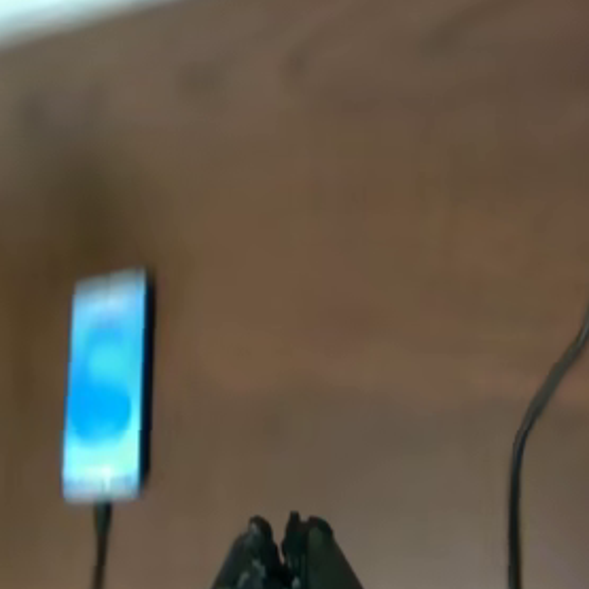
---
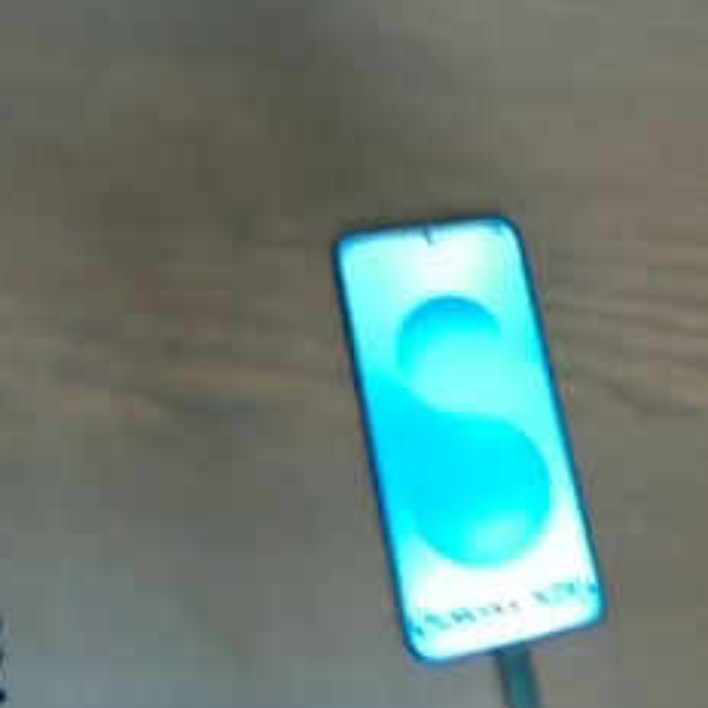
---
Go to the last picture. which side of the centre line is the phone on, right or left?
right

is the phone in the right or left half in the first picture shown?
left

